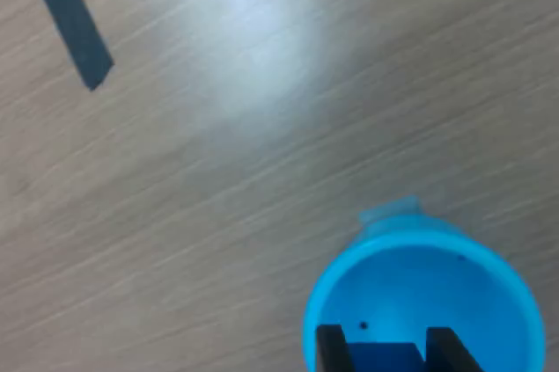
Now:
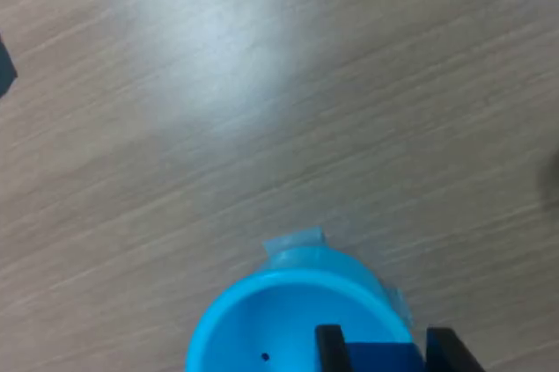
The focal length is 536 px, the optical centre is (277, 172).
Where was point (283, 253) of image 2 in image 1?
[381, 221]
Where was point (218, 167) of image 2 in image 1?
[310, 141]
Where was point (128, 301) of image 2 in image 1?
[228, 275]
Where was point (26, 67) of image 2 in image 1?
[120, 55]
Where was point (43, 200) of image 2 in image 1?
[142, 183]
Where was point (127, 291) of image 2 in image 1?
[225, 266]
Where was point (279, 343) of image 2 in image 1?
[379, 310]
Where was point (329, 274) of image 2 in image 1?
[447, 235]
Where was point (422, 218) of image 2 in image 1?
[522, 180]
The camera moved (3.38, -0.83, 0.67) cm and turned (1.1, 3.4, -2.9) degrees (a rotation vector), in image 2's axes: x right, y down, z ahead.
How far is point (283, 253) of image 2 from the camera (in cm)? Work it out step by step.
Same point in image 1: (381, 221)
Lens distortion: small
Without the rotation = (381, 221) rotated by (-1.1, -3.4, 2.9) degrees = (346, 235)
Shift in x = 346 − 283 = 63 px
Pixels from centre = 346 − 277 = 69 px
Depth = (focal length × move right − pixels from centre × move ahead) ÷ shift = (536 × 3.38 − 69 × 0.67) ÷ 63 = (1811.68 − 46.23) ÷ 63 = 1765.45 ÷ 63 = 28.0 cm
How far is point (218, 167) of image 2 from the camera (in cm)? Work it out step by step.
Same point in image 1: (310, 141)
Lens distortion: small
Without the rotation = (310, 141) rotated by (-1.1, -3.4, 2.9) degrees = (279, 152)
Shift in x = 279 − 218 = 61 px
Pixels from centre = 279 − 277 = 2 px
Depth = (focal length × move right − pixels from centre × move ahead) ÷ shift = (536 × 3.38 − 2 × 0.67) ÷ 61 = (1811.68 − 1.34) ÷ 61 = 1810.34 ÷ 61 = 29.7 cm
